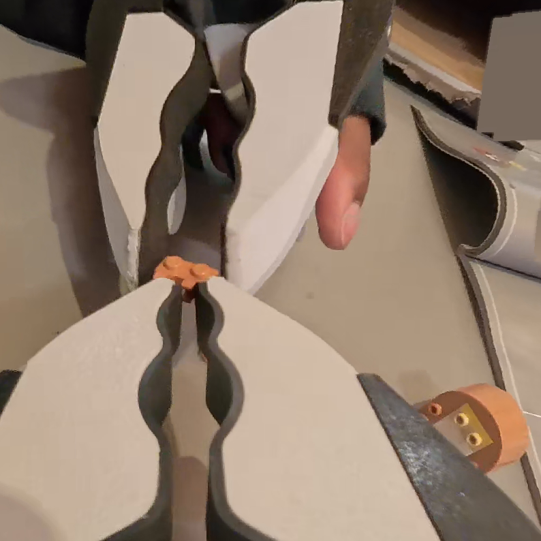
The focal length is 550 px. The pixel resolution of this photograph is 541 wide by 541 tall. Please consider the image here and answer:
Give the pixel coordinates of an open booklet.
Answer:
(479, 194)

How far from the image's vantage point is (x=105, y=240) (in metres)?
0.22

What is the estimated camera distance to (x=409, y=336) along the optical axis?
262 mm

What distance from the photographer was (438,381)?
0.822 feet

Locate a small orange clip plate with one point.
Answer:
(185, 273)

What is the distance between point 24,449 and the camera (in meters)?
0.07

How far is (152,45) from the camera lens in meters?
0.18

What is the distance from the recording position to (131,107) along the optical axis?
0.554 ft

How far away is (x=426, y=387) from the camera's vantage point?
0.805 ft

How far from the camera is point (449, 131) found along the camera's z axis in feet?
1.35
